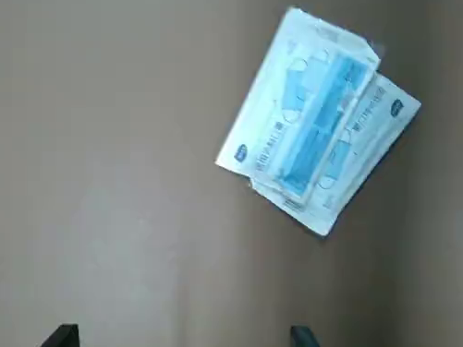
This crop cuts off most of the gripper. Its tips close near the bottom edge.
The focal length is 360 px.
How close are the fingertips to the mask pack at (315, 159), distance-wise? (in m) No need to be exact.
0.43 m
